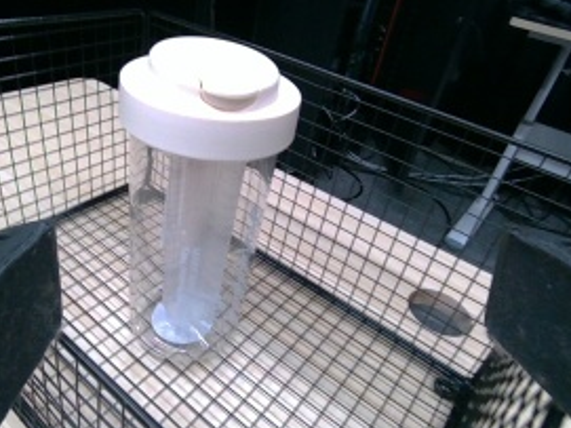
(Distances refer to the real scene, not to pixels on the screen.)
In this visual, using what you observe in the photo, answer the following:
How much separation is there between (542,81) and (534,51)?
0.112 metres

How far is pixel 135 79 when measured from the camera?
18.9 centimetres

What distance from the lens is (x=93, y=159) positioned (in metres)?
0.458

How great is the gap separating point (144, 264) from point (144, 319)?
0.044m

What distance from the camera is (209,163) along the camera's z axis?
195mm

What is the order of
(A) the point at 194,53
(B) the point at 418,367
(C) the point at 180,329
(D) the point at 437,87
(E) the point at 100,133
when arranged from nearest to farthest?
(A) the point at 194,53 < (C) the point at 180,329 < (B) the point at 418,367 < (E) the point at 100,133 < (D) the point at 437,87

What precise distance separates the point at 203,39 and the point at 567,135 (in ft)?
5.976

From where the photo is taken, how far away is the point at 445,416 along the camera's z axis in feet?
0.981

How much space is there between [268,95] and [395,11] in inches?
73.46

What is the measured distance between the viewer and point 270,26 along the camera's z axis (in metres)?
1.563

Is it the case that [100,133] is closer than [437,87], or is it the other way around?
[100,133]

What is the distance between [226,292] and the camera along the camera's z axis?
0.822ft

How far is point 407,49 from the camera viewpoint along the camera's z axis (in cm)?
161.9

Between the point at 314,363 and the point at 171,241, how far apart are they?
0.463 ft

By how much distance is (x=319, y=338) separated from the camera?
0.325m

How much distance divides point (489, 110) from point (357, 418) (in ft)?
5.853

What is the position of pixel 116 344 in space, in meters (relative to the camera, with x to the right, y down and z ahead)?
(-0.107, 0.083, 0.282)

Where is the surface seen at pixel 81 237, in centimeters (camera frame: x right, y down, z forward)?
(-16.6, 1.9, 35.4)

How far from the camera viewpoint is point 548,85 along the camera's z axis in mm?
1656

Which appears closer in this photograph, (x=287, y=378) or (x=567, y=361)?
(x=567, y=361)

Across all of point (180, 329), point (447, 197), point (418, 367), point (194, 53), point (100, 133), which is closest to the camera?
point (194, 53)

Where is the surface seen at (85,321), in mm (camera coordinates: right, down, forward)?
(-133, 72, 291)

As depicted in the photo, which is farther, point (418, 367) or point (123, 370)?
point (418, 367)
